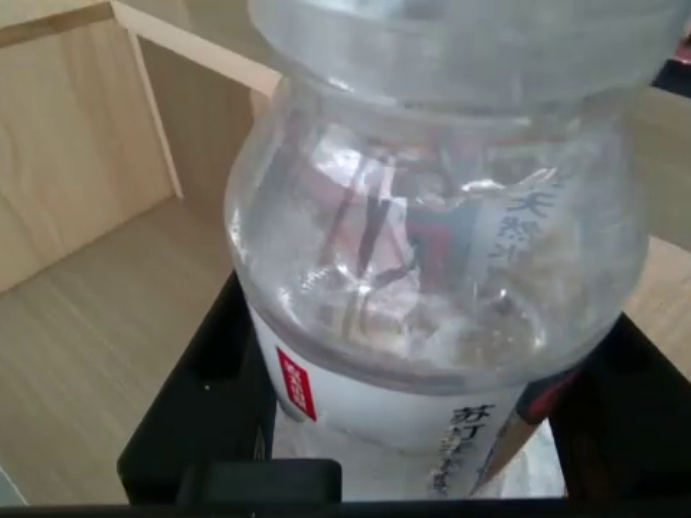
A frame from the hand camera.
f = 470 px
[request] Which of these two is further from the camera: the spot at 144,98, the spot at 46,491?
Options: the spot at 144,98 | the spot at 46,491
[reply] the spot at 144,98
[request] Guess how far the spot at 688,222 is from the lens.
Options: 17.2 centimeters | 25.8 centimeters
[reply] 25.8 centimeters
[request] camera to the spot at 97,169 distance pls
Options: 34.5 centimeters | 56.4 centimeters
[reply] 56.4 centimeters
